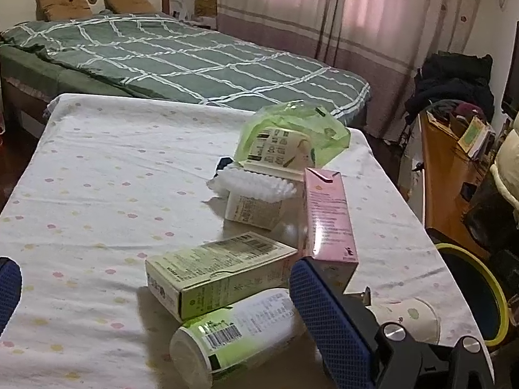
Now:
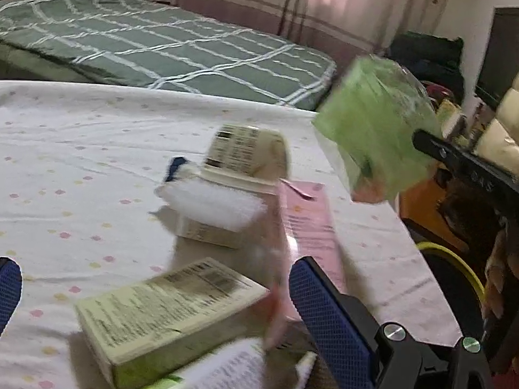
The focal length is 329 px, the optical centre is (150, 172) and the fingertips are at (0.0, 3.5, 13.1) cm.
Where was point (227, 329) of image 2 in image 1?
[267, 279]
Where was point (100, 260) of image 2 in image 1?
[162, 235]
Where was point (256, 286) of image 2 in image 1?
[288, 248]
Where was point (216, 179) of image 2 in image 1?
[255, 169]
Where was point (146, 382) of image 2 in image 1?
[203, 312]
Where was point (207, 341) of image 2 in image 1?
[251, 286]
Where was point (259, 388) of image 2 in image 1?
[291, 320]
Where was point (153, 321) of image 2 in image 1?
[209, 267]
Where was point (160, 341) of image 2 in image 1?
[216, 278]
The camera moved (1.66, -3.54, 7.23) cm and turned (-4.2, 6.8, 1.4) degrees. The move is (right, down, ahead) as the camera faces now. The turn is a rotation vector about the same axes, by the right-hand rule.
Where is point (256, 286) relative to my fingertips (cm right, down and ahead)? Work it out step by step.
Same point in image 1: (288, 248)
Lens distortion: large, but it mostly cancels out here
Corrected for the turn = (288, 248) rotated by (4.2, -6.8, -1.4) degrees = (244, 218)
Disparity in y = 218 − 286 = -68 px
Pixels from centre = 218 − 172 = 46 px
Depth = (focal length × move down − pixels from centre × move ahead) / disparity = (329 × (-3.54) − 46 × 7.23) / (-68) = (-1164.66 − 332.58) / (-68) = -1497.24 / (-68) = 22.0 cm
Right of the camera ≈ 7.7 cm
Down from the camera ≈ 8.3 cm
Offset = (right, down, depth) − fingertips = (7.7, 8.3, 22.0) − (0.0, 3.5, 13.1) = (7.7, 4.8, 8.9) cm
Would closing now pinch that exact spot? no
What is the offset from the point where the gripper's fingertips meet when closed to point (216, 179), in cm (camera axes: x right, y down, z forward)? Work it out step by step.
Same point in image 1: (255, 169)
Lens distortion: small
Corrected for the turn = (255, 169) rotated by (4.2, -6.8, -1.4) degrees = (213, 143)
Disparity in y = 143 − 179 = -36 px
Pixels from centre = 143 − 172 = -29 px
Depth = (focal length × move down − pixels from centre × move ahead) / disparity = (329 × (-3.54) − (-29) × 7.23) / (-36) = (-1164.66 − (-209.67)) / (-36) = -954.99 / (-36) = 26.5 cm
Right of the camera = (x − centre x) × depth / focal length = (216 − 150) × 26.5 / 329 = 5.3 cm
Down from the camera = (y − centre y) × depth / focal length = (179 − 172) × 26.5 / 329 = 0.6 cm
Offset = (right, down, depth) − fingertips = (5.3, 0.6, 26.5) − (0.0, 3.5, 13.1) = (5.3, -2.9, 13.4) cm
Would closing now pinch that exact spot? no
